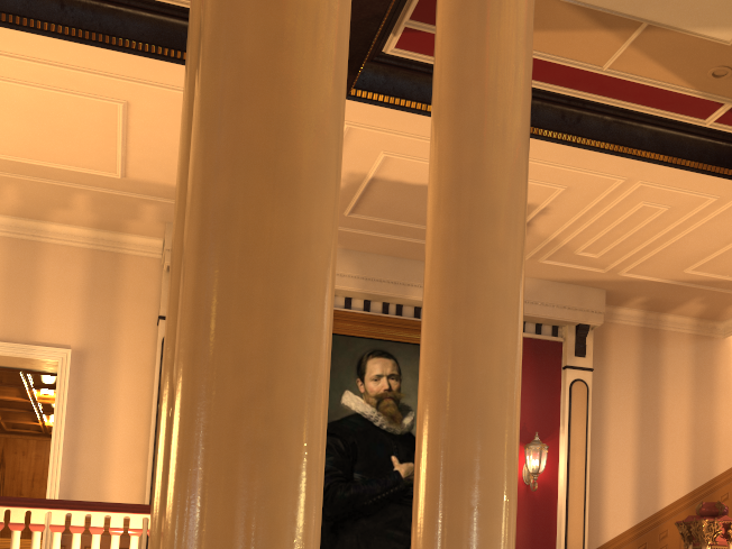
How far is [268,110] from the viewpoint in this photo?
2.34 metres

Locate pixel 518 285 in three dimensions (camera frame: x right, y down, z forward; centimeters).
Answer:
(51, 3, 334)

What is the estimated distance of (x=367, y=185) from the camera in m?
9.90

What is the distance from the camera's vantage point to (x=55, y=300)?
36.9 ft

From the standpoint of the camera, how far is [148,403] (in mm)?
11141

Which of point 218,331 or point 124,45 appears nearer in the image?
point 218,331

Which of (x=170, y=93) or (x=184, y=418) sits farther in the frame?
(x=170, y=93)

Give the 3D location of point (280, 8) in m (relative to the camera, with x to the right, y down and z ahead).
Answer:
(-0.19, -0.58, 2.42)

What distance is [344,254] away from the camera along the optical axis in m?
11.6

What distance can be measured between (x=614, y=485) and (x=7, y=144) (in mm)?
7859

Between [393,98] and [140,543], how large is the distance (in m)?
5.80

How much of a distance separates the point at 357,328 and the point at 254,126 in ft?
30.9

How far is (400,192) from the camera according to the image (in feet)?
32.8

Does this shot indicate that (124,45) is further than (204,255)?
Yes

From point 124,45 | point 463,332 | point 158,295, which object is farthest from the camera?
point 158,295

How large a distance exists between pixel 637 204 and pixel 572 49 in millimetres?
3006

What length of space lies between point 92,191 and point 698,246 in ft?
20.9

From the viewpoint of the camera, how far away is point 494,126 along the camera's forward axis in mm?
3453

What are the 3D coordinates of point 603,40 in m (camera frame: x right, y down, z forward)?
(1.62, -1.58, 7.10)

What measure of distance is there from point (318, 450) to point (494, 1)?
1.98 metres

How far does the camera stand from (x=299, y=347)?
2.21 meters

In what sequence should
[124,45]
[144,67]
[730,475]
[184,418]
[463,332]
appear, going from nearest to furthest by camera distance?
[184,418] < [463,332] < [124,45] < [144,67] < [730,475]

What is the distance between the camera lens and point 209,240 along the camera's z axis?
227 centimetres
